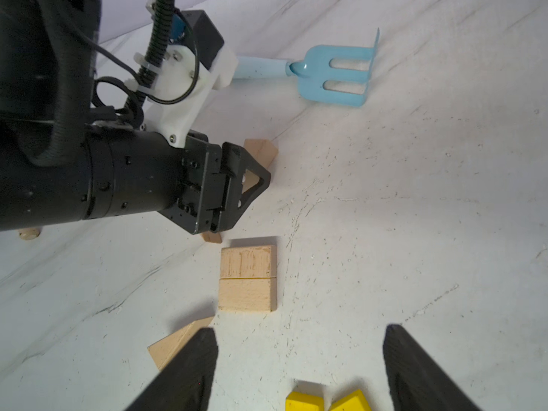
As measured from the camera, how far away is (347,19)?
0.297 metres

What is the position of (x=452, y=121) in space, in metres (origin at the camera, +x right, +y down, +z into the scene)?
(0.170, -0.075, 0.224)

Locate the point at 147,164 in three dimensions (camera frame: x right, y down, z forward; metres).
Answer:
(-0.088, -0.028, 0.187)

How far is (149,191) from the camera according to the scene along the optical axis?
0.634ft

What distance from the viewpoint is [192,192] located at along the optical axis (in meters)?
0.204

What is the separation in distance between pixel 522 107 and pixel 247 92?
29.5cm

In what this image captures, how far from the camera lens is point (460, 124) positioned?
0.220 metres

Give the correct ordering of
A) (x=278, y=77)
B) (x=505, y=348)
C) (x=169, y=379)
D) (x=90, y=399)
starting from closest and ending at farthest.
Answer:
(x=169, y=379), (x=505, y=348), (x=278, y=77), (x=90, y=399)

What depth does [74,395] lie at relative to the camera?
1.163 feet

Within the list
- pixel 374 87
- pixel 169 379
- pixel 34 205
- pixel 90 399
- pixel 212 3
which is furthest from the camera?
pixel 212 3

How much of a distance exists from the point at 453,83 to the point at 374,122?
80 millimetres

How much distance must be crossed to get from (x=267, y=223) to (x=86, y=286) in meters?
0.293

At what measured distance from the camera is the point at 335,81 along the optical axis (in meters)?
0.284

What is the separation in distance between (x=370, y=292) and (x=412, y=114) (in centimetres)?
16.7

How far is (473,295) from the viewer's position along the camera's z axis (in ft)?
0.632

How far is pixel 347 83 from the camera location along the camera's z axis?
277mm

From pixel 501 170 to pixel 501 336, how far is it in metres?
0.124

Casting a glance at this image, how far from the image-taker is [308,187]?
274mm

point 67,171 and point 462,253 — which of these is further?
point 462,253

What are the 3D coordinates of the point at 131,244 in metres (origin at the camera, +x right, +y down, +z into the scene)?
(-0.194, 0.050, 0.373)

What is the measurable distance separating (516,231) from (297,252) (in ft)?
0.617

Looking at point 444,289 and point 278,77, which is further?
point 278,77

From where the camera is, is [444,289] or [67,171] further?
[444,289]
